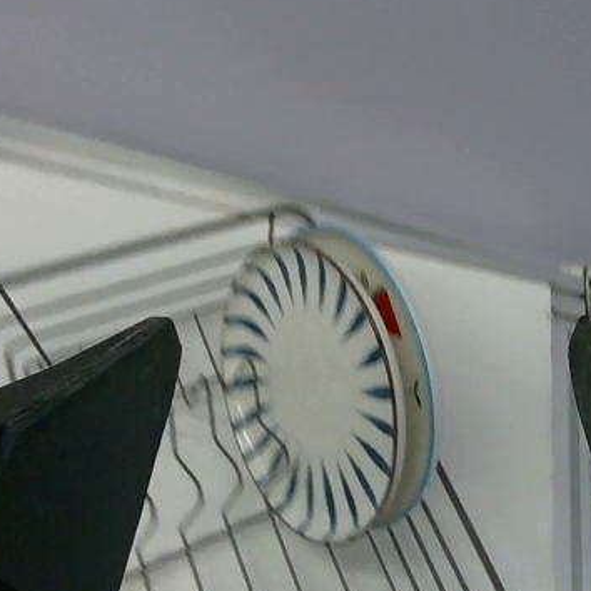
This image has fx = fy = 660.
Which direction, right or left, would a robot push the rack at (217, 571) to get it to the plate at (314, 396)?
right
Does forward motion of 0.2 m put the gripper's fingertips on the near side of the point level with the plate at (314, 396)? Yes or no?
no
To get the rack at (217, 571) onto the plate at (314, 396), is the required image direction down or up?
up
